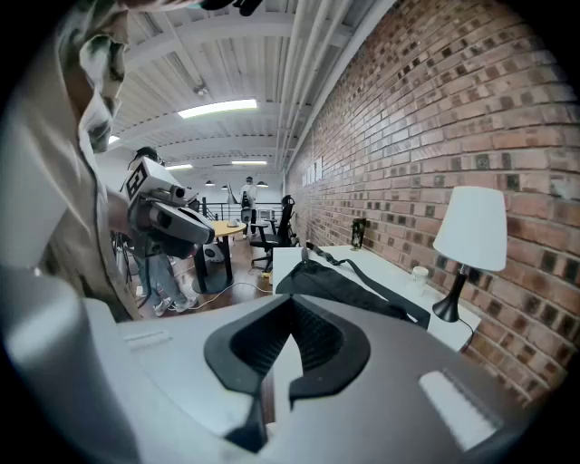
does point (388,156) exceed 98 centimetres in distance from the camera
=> no
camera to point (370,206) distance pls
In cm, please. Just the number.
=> 79.8
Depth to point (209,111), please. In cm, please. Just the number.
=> 153.9
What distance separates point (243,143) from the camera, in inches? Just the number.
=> 150.3
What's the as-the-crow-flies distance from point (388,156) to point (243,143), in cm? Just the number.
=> 447.3
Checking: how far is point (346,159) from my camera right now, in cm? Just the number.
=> 105.1
